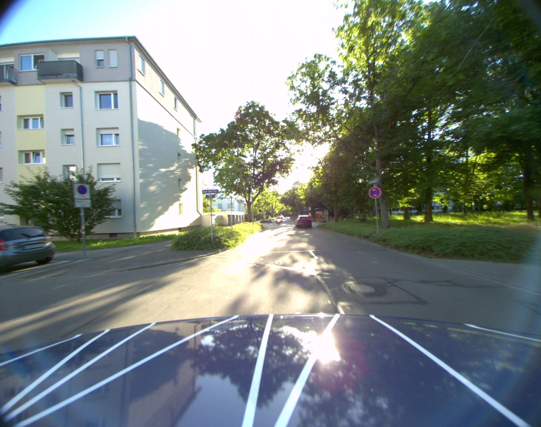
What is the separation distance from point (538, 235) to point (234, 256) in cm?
1393

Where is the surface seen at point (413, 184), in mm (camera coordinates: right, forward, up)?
(11261, 15426, 2281)

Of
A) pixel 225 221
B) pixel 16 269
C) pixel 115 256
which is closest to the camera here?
pixel 16 269

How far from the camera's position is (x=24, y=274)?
6632mm

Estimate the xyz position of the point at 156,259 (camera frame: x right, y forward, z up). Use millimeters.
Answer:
(-4778, 8237, -1938)

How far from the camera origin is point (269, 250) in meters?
9.78

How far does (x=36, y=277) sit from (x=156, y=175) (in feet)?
39.8

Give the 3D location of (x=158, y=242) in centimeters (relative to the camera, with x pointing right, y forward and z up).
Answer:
(-746, 1310, -195)

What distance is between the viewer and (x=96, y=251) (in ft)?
33.3

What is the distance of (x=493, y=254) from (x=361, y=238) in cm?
625

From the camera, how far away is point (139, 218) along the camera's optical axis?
14.9m

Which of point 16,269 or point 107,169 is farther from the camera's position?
point 107,169

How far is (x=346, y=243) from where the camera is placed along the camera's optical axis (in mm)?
11425

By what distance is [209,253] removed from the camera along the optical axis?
9.27 metres

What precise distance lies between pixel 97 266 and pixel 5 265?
215 centimetres

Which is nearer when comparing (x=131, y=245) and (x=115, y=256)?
(x=115, y=256)

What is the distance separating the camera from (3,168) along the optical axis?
1517cm

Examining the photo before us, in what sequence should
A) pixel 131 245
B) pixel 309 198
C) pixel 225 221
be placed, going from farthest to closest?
pixel 309 198 > pixel 225 221 > pixel 131 245

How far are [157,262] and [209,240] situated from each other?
2557 mm

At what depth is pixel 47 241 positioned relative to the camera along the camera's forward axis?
7206 mm

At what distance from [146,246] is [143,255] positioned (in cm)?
294

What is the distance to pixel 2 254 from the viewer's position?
604 centimetres

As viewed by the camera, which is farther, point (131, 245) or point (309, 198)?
point (309, 198)
